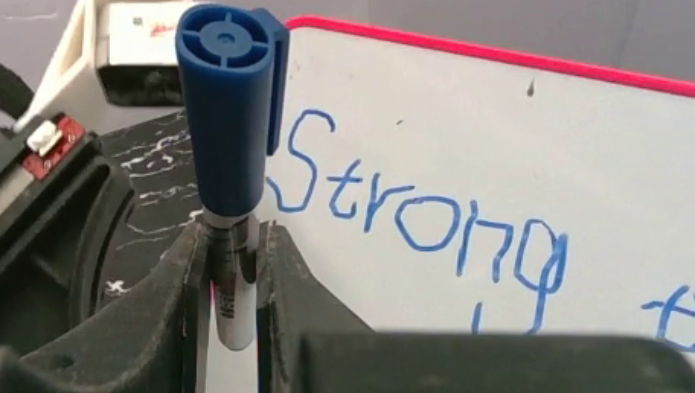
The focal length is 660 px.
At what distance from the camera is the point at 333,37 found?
1.119 ft

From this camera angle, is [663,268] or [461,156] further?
[461,156]

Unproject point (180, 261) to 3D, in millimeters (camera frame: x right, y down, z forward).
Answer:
(-30, 11, 116)

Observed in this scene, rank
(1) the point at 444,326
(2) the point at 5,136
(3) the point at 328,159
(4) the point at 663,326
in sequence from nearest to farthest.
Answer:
(2) the point at 5,136 → (4) the point at 663,326 → (1) the point at 444,326 → (3) the point at 328,159

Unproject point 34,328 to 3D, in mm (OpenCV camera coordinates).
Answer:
(-92, 39, 186)

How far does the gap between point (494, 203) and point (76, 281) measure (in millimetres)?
189

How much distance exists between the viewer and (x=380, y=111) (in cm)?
32.9

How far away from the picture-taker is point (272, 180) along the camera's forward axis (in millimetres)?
347

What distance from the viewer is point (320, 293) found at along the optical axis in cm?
10.2

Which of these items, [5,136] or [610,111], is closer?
[5,136]

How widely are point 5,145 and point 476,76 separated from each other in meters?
0.21

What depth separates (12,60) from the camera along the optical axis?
0.70 metres

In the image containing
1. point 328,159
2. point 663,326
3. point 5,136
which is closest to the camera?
point 5,136

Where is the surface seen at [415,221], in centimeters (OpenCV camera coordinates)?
(3.1, 1.1, 31.9)

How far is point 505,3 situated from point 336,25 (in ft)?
1.59

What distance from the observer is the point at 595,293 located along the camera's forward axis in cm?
29.0

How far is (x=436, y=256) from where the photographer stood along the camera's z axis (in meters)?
0.31

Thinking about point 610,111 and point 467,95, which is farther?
point 467,95

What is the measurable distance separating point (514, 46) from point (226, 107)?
74.4cm

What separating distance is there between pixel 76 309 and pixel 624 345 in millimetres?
177

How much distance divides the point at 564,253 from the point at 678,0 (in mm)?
423

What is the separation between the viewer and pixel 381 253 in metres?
0.32

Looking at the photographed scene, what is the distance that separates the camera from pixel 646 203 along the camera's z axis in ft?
0.94
